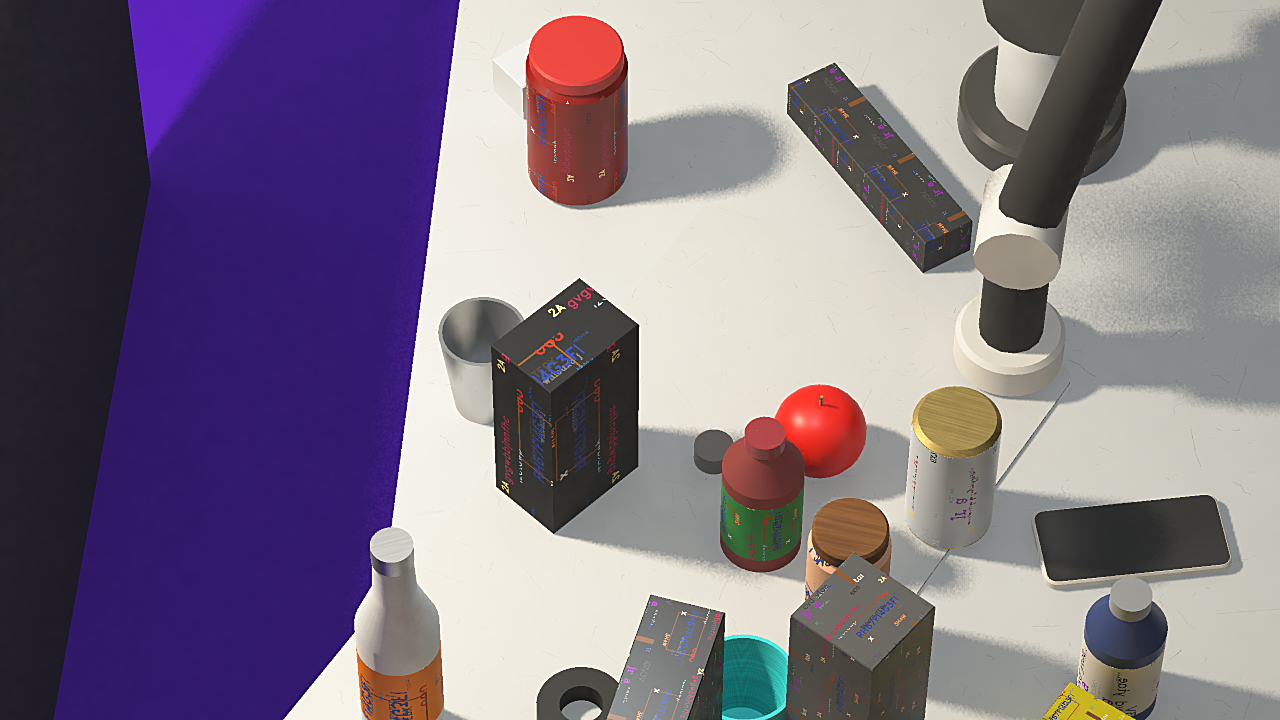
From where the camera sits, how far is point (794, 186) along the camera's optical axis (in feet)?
11.722

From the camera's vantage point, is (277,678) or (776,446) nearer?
(776,446)

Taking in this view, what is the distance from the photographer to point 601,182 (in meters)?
3.537

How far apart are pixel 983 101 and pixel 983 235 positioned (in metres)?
0.295

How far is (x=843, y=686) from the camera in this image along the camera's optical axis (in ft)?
10.144

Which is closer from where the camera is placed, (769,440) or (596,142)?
(769,440)

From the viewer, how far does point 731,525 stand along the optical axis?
3.307m

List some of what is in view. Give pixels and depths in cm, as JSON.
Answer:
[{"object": "bottle", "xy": [1124, 648], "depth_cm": 318.2}]

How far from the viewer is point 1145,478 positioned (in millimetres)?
3395

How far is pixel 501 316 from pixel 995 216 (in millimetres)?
386

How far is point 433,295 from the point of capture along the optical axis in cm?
350.2

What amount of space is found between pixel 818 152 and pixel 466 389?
39.4 cm

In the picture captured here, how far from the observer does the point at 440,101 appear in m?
4.498

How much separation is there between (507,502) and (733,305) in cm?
25.8

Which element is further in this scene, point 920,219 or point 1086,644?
point 920,219

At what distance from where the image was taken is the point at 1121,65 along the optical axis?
315.3cm

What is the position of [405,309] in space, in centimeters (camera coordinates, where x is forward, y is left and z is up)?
(433.3, 22.7, 4.9)

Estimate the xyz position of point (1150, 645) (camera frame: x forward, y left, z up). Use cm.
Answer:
(318.6, -36.4, -20.4)
